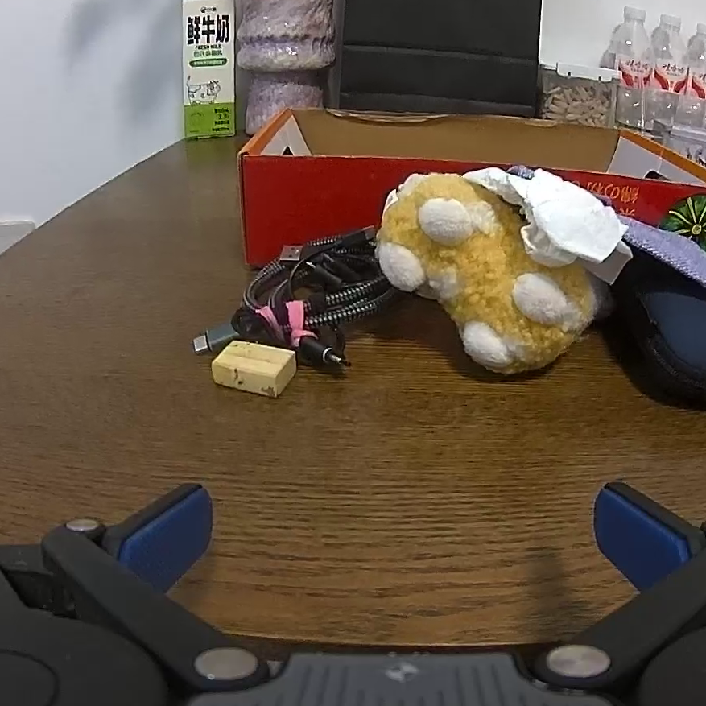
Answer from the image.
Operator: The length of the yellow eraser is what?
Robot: 4 cm end to end.
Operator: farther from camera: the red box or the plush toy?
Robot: The red box is further.
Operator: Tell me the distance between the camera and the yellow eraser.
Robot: Looks like 25 cm.
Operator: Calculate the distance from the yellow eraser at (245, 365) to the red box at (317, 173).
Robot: 13 cm or so.
